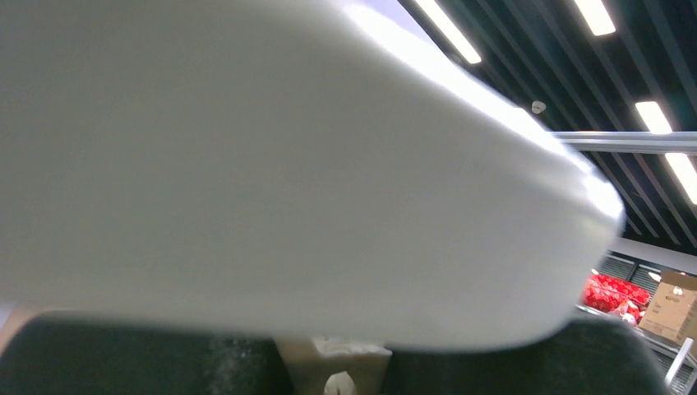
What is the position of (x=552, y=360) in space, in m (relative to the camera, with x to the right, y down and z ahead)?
(0.018, 0.014, 0.031)

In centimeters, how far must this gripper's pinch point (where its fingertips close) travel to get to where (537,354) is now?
12.0

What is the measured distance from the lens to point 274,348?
35mm

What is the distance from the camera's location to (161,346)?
3.1cm

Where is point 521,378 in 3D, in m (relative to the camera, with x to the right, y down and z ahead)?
(0.015, 0.015, 0.030)

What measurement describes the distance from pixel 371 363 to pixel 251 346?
2.3cm

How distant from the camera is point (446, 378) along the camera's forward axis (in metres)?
0.030

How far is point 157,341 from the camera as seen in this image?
0.103 feet

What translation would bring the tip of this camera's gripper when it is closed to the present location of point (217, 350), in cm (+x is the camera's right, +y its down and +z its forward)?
(-1.0, -0.5, -11.8)

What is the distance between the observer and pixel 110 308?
0.044 meters

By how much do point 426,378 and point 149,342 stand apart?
2.5 cm

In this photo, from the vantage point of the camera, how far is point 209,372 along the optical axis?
0.098 ft

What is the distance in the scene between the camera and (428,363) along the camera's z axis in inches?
1.21

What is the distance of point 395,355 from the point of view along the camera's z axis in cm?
3.7

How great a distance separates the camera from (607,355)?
0.031 metres

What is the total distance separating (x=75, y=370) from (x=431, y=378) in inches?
1.20

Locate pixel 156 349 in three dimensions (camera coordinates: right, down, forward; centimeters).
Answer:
(-1.7, 1.3, 3.1)
